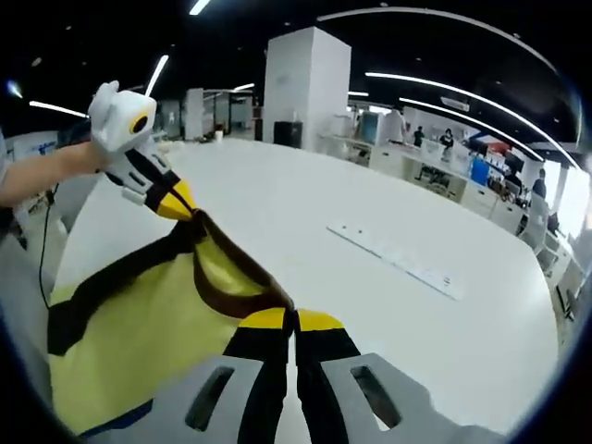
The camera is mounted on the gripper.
- Tell me whether the spot at pixel <339, 155> is closer to the camera than the spot at pixel <223, 160>. (Y/N)
- N
- Camera-to-spot at pixel <253, 294> range?
- It's about 0.134m away.
- I'd like the distance from the camera to the spot at pixel <201, 262>.
- About 0.168m from the camera.
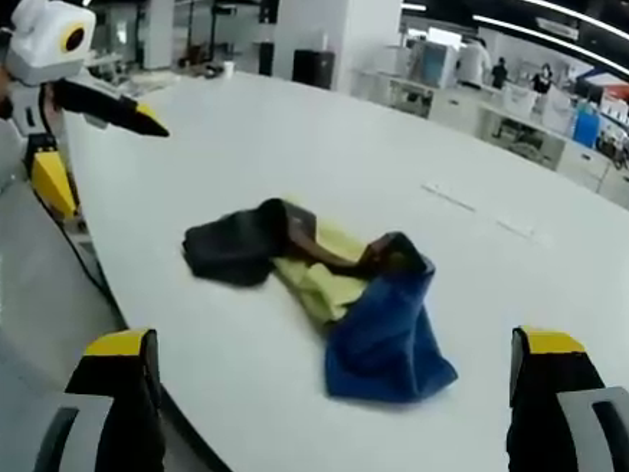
- Tell me whether the spot at pixel <392, 41> is closer to the camera than the spot at pixel <118, 0>. (Y/N)
- Y
- Camera-to-spot at pixel <150, 56> range?
- It's about 5.428m away.
- I'd like the distance from the camera to the spot at pixel <213, 323>.
- About 0.298m from the camera.
